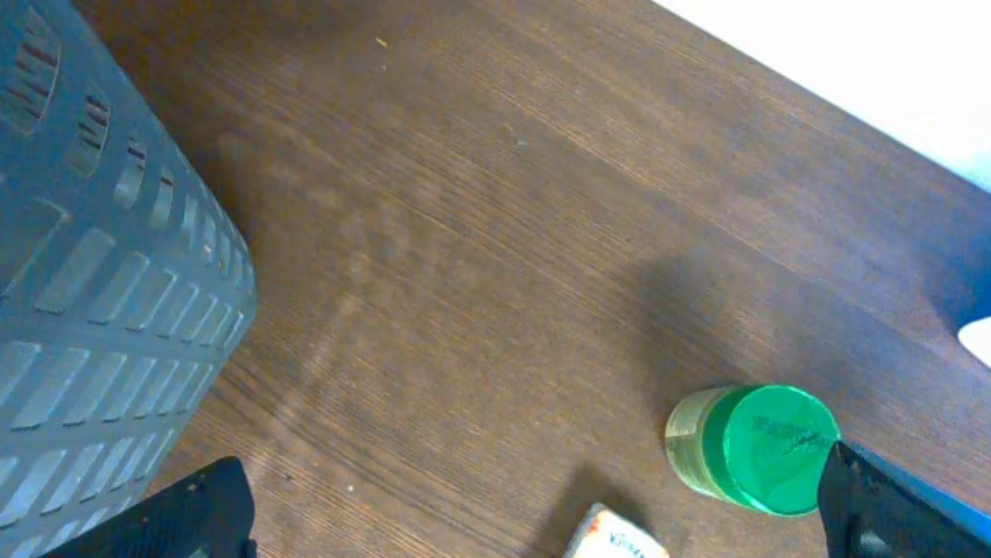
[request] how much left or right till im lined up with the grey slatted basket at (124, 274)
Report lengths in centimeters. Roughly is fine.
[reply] left by 13cm
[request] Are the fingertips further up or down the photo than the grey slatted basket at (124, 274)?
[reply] down
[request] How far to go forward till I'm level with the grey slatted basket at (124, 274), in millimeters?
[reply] ~93mm
